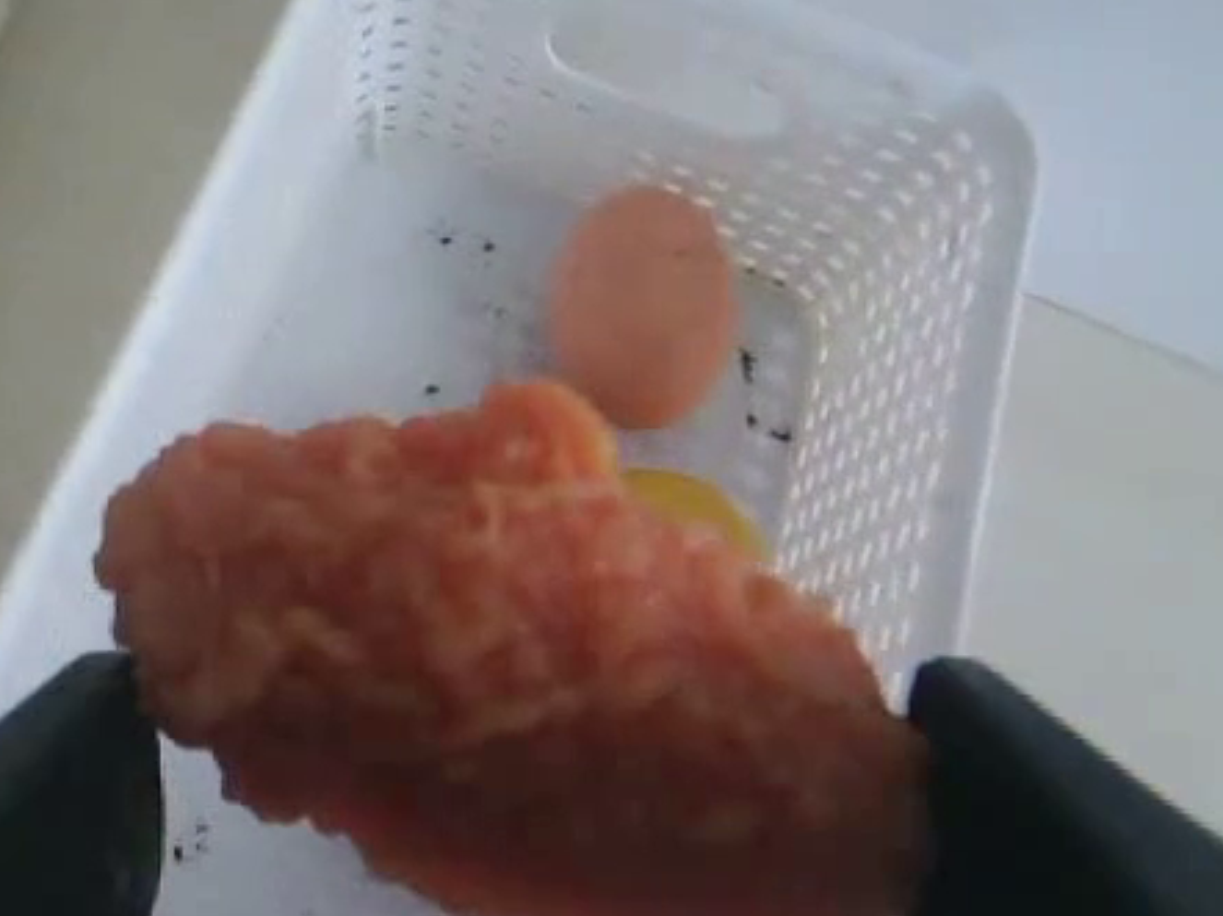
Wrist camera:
**Does the egg at pixel (643,311) surpass 3 centimetres in width? Yes or no?**
yes

